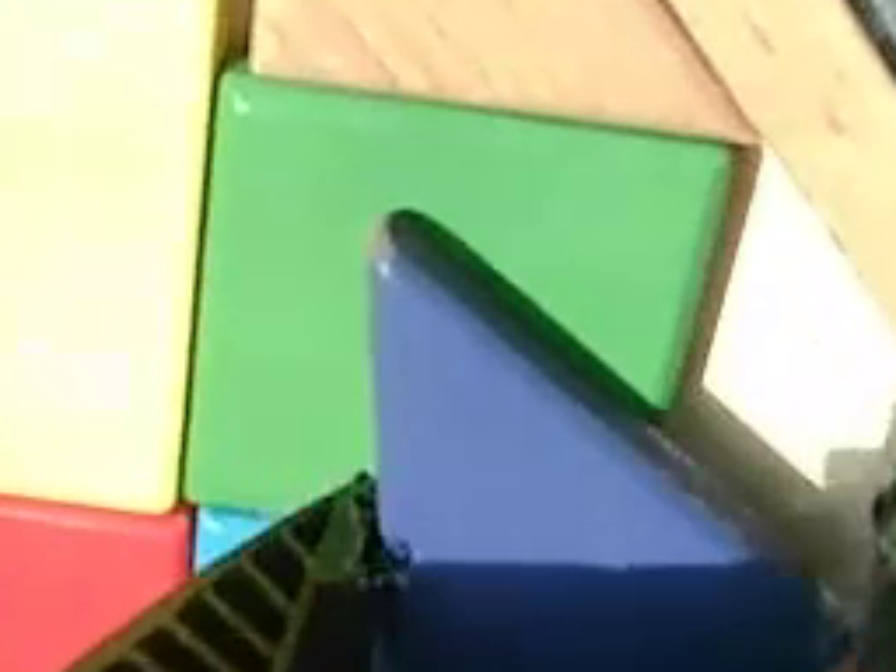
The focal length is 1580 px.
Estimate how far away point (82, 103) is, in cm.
10.8
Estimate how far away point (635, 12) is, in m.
0.104
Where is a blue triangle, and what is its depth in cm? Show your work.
Pixel: (554, 617)
Edges: (395, 583), (798, 568)
Size in pixels = √((798 − 395)² + (583 − 568)²) = 403 px
Actual size ≈ 2.9 cm
Distance = focal length × actual size ÷ size in pixels = 1580 × 2.9 ÷ 403 = 11.4 cm
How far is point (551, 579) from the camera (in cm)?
11.5
